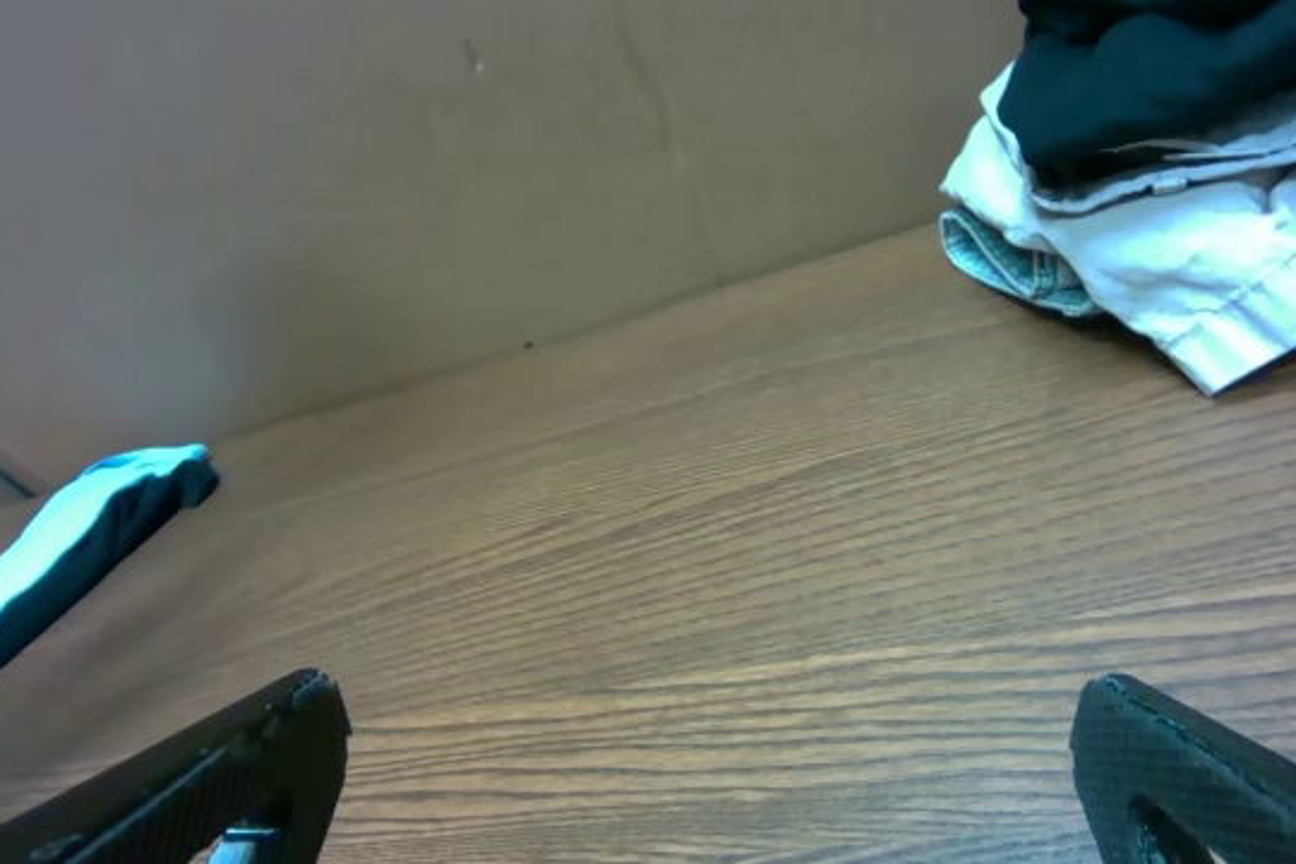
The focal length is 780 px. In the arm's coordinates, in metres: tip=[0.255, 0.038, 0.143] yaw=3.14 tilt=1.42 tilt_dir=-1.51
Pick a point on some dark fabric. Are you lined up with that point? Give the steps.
Dark fabric: at (1138, 70)
Where the gripper would land if it went straight down: below the picture
Error right in the picture ≈ 0.170 m
Error up in the picture ≈ 0.278 m
Picture right, in the arm's axes = (cos(yaw), sin(yaw)) = (cos(3.14), sin(3.14)) = (-1.000, 0.002)
Picture up, in the arm's axes = (-sin(yaw), cos(yaw)) = (-0.002, -1.000)
Move = error right * picture right + error up * picture up = 0.170 * (-1.000, 0.002) + 0.278 * (-0.002, -1.000) = (-0.171, -0.278) m
New position = tip + move = (0.255, 0.038) + (-0.171, -0.278) = (0.084, -0.240) m
Distance to move = sqrt((-0.171)^2 + (-0.278)^2) = 0.326 m
Lined up (within 0.02 m)? 0.326 >= 0.02, so no
